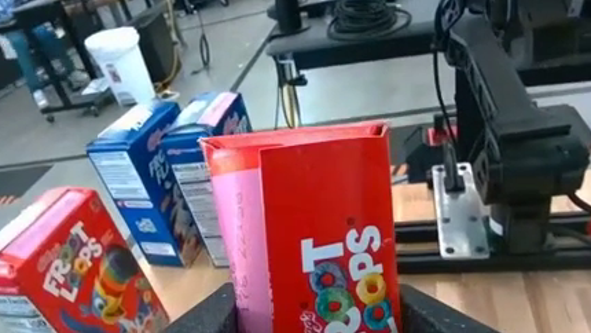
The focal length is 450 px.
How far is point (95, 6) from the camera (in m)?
3.825
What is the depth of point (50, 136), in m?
3.778
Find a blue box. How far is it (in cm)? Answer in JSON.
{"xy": [125, 152], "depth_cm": 31.2}
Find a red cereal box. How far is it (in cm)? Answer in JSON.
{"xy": [320, 164], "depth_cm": 8.8}
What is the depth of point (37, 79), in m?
4.037
